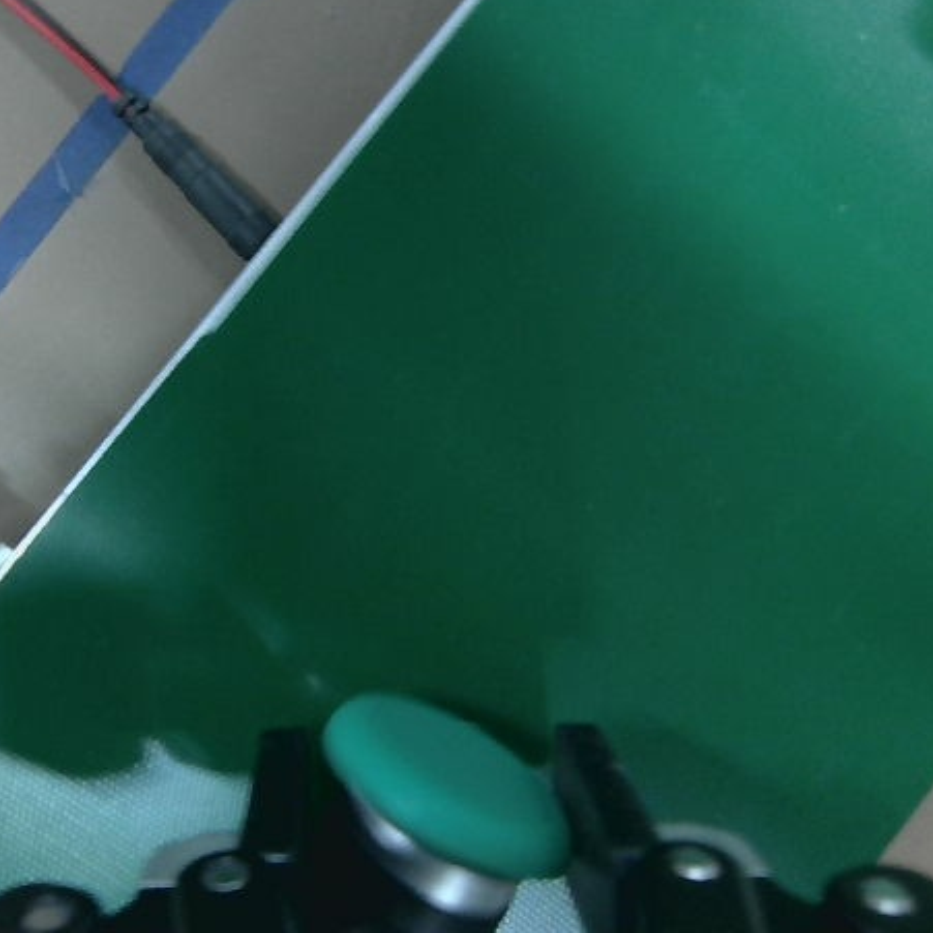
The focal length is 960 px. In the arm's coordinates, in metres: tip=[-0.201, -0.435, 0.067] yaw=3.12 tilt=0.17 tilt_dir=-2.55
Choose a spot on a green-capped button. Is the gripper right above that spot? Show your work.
Green-capped button: at (410, 758)
Where the gripper would land: (427, 784)
Error right in the picture ≈ -0.007 m
Error up in the picture ≈ 0.012 m
Picture right, in the arm's axes = (cos(yaw), sin(yaw)) = (cos(3.12), sin(3.12)) = (-1.000, 0.022)
Picture up, in the arm's axes = (-sin(yaw), cos(yaw)) = (-0.022, -1.000)
Move = error right × picture right + error up × picture up = -0.007 × (-1.000, 0.022) + 0.012 × (-0.022, -1.000) = (0.007, -0.012) m
Goal = tip + move = (-0.201, -0.435) + (0.007, -0.012) = (-0.194, -0.447) m
Distance to move = √(0.007² + (-0.012)²) = 0.014 m
Lined up (within 0.02 m)? 0.014 < 0.02, so yes
